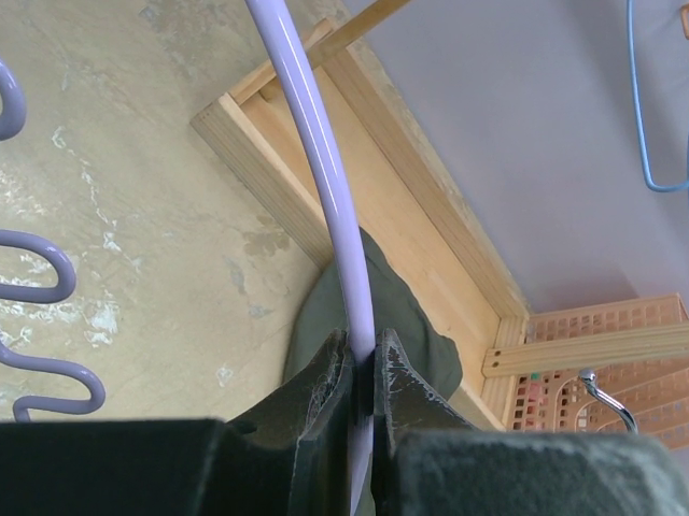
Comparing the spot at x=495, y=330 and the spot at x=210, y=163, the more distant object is the spot at x=495, y=330.
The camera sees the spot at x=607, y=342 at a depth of 23.7 in.
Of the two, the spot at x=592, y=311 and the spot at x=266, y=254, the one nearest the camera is the spot at x=266, y=254.
